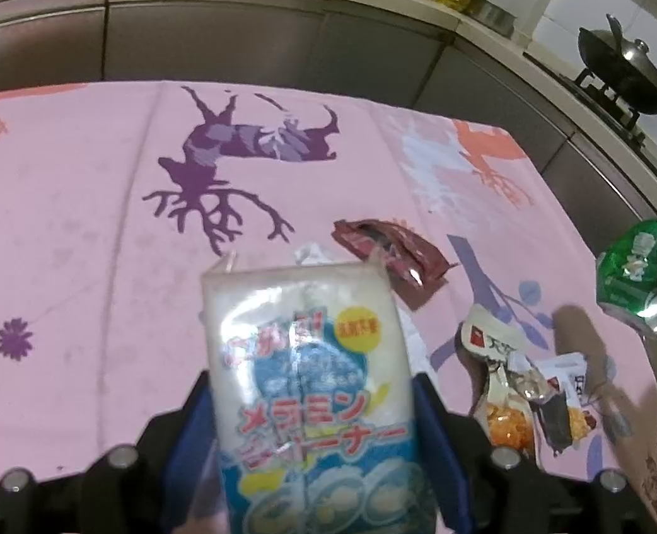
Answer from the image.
Comparing how far the pink tablecloth seen at (23,245) and the sponge packet seen at (313,396) are from the camera, the farther is the pink tablecloth.
In camera coordinates, the point at (392,81) has a depth of 84.0 centimetres.
The depth of the point at (239,33) is 54.3 centimetres.
The pink tablecloth seen at (23,245) and the point at (488,135) are 58.8 centimetres apart.
When the point at (478,349) and the point at (191,113) are compared by camera distance, the farther is the point at (191,113).
From the viewpoint of this photo, the point at (488,135) is 53.7 centimetres away.
The camera sees the point at (540,237) at a depth of 41.3 centimetres.
